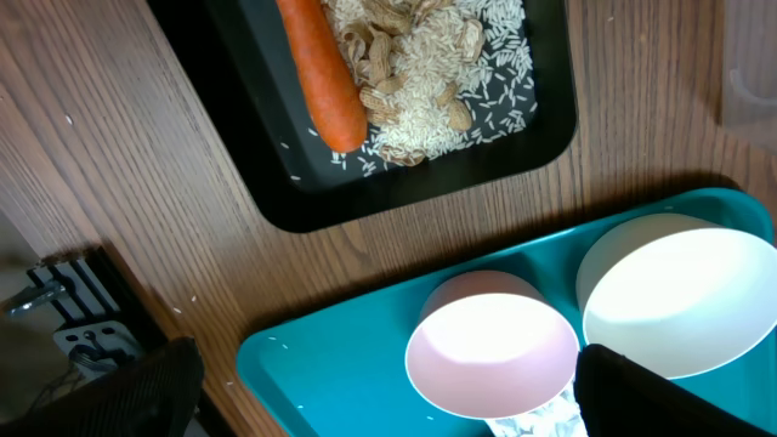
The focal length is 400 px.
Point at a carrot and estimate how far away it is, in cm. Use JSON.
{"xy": [330, 91], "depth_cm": 21.6}
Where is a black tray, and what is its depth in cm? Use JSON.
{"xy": [225, 34], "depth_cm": 22.7}
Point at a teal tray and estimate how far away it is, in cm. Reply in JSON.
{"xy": [322, 363], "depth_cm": 34.9}
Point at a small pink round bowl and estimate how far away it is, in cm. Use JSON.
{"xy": [492, 351], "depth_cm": 32.4}
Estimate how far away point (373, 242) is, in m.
0.292
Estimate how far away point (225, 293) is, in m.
0.323
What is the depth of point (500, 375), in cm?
31.6
